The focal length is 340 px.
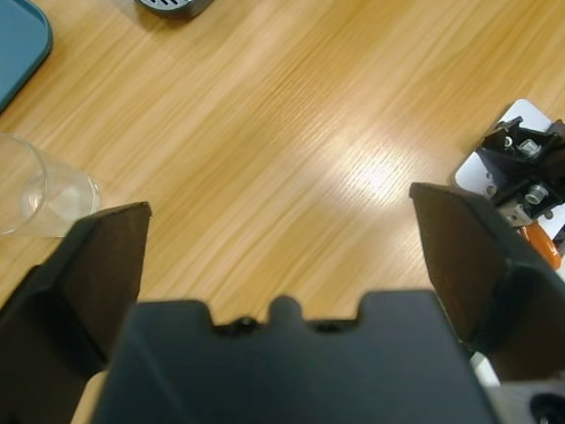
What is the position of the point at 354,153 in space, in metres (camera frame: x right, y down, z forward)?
(0.070, -0.056, 0.330)

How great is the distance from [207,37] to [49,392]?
0.338m

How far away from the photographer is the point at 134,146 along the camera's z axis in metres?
0.320

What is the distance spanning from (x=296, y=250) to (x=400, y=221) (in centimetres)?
10.3

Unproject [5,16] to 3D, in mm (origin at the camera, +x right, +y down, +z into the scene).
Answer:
(-268, -189, 323)

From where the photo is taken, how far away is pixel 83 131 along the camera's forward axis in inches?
12.53

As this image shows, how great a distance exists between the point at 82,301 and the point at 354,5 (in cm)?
37.1

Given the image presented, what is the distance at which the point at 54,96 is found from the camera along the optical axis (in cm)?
32.0

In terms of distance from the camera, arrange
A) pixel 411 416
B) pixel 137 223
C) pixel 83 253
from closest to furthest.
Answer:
pixel 411 416 → pixel 83 253 → pixel 137 223

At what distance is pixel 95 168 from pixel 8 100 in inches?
4.07

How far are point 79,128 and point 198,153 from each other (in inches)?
4.51

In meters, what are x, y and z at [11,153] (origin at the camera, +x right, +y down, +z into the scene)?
(-0.232, -0.050, 0.286)

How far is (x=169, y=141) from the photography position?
32.2 cm

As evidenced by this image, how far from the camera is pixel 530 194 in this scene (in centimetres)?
29.5

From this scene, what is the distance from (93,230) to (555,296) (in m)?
0.106

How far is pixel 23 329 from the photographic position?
65 millimetres

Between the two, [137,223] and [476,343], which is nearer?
[476,343]

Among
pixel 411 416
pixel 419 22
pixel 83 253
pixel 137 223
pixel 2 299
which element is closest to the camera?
pixel 411 416

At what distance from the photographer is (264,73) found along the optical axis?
33.4cm

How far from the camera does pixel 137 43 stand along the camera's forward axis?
330 millimetres

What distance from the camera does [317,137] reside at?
330 mm

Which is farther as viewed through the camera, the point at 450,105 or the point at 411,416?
the point at 450,105
